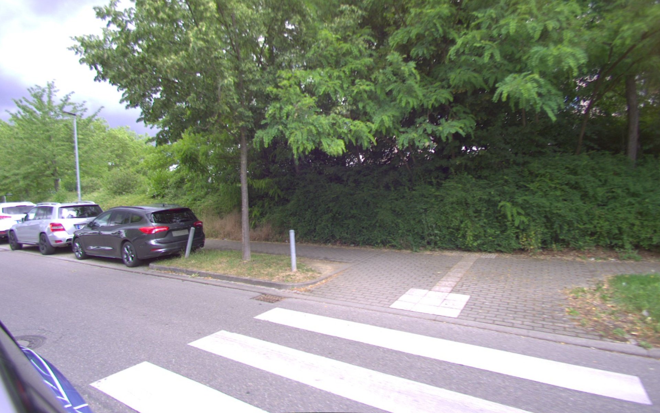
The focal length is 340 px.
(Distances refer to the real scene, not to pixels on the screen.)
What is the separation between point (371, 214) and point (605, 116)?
898 centimetres

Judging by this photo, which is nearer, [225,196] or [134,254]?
[134,254]

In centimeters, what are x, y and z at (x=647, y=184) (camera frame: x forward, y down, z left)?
(683, -39, -643)

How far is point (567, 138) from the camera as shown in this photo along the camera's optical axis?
9197mm

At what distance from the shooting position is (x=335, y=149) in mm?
5825

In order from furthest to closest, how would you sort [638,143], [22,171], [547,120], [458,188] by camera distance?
1. [22,171]
2. [638,143]
3. [547,120]
4. [458,188]

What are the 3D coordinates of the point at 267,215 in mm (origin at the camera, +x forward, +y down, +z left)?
(11832, 349, 1974)

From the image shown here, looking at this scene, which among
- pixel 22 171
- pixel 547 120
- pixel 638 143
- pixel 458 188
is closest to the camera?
pixel 458 188

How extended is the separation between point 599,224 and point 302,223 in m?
7.26

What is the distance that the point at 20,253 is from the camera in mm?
11876

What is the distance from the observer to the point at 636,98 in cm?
852

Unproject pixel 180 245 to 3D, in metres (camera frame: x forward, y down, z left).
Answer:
(8.45, 0.96, 3.57)

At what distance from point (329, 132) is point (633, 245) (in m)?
6.32

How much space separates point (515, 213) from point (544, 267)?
1529 millimetres

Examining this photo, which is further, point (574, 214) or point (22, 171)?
point (22, 171)

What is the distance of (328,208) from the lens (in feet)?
33.4

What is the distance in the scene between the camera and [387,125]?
6777 mm

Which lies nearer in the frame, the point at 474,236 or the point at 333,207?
the point at 474,236

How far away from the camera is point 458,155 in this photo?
931 centimetres

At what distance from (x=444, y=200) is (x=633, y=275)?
3753 mm

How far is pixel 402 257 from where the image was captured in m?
7.56

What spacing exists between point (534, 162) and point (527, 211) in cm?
161

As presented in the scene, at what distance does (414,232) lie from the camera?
8711 mm
